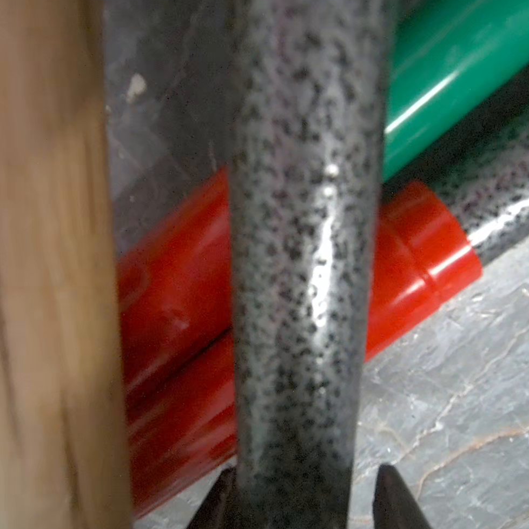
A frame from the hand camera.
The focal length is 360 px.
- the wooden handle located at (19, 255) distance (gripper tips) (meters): 0.081
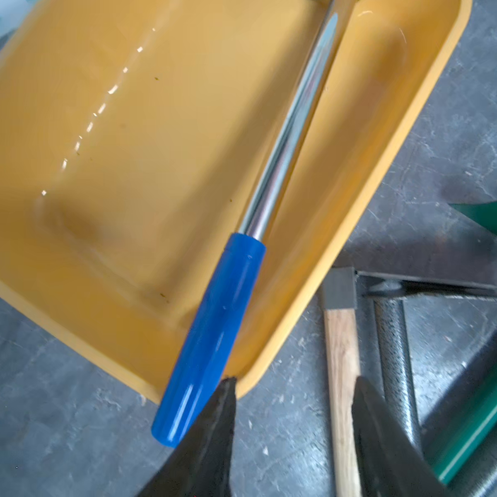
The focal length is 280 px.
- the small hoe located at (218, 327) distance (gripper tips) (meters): 0.073
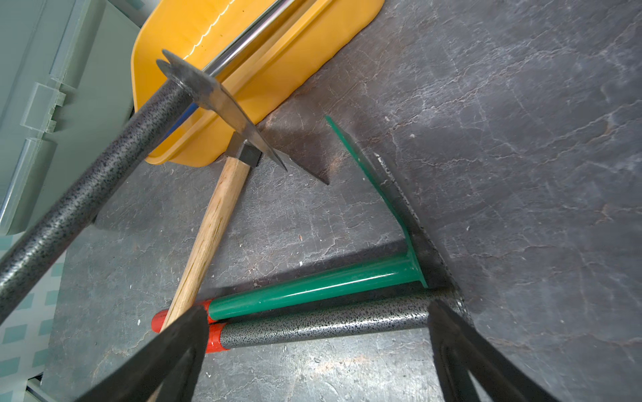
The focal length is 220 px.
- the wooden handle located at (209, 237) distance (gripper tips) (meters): 0.202
